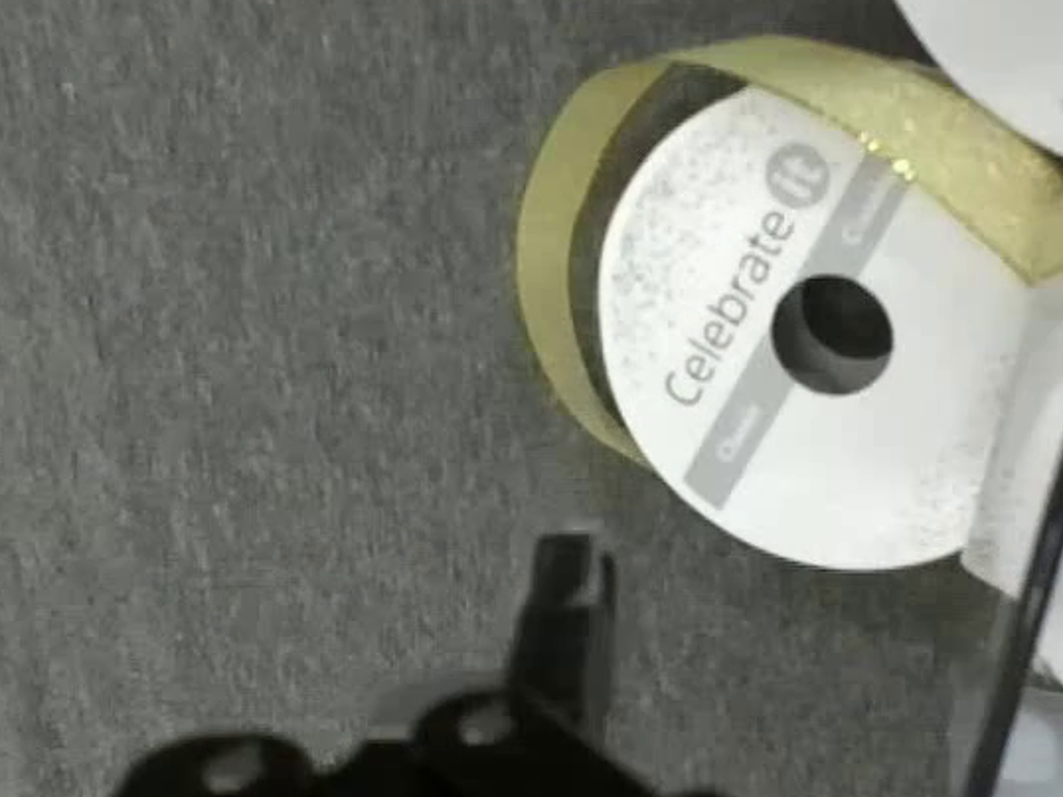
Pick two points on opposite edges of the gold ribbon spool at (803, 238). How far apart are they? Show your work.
Real span ~ 8.7 cm
Opposite edges: (684, 502), (886, 57)
Span in the image = sqrt((886 - 684)**2 + (502 - 57)**2) = 489 px
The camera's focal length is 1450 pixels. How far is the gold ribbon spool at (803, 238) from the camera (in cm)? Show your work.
Depth = focal length * real span / span in the image = 1450 * 8.7 / 489 = 25.8 cm
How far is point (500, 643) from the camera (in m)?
0.323
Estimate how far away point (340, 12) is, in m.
0.281
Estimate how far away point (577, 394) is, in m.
0.270
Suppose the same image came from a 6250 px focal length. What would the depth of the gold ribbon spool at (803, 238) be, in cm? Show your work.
Depth = focal length * real span / span in the image = 6250 * 8.7 / 489 = 111.2 cm
